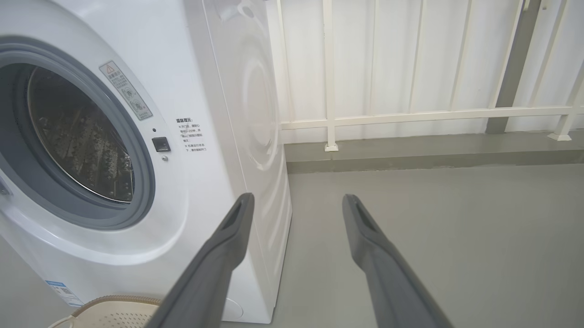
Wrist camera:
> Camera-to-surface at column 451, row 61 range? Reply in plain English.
Relative to the camera, the surface at column 451, row 61 sits at a depth of 98 centimetres.
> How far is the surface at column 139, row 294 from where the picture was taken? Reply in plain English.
From where the picture was taken, the surface at column 139, row 294 is about 51 centimetres away.
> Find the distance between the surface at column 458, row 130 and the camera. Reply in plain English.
Looking through the camera, the surface at column 458, row 130 is about 122 centimetres away.
